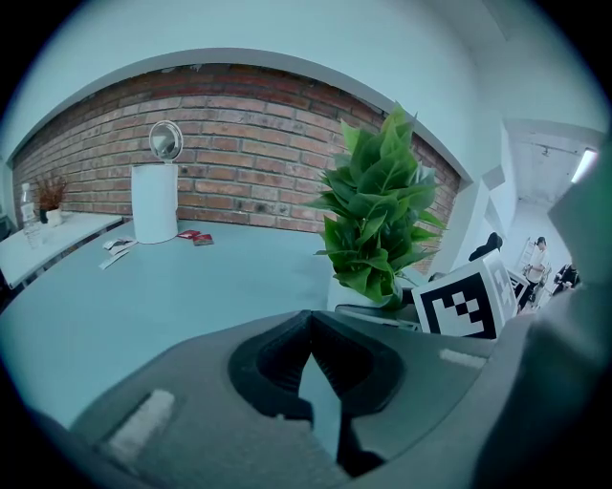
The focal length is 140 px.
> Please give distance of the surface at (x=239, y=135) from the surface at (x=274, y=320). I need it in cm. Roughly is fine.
63 centimeters
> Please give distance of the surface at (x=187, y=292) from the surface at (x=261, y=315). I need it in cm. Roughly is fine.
14 centimeters
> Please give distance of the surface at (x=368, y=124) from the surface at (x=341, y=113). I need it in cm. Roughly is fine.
14 centimeters
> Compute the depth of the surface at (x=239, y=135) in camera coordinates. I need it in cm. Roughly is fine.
44 centimeters
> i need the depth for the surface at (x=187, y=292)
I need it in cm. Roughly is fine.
20 centimeters
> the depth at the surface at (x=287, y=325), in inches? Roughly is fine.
3 inches
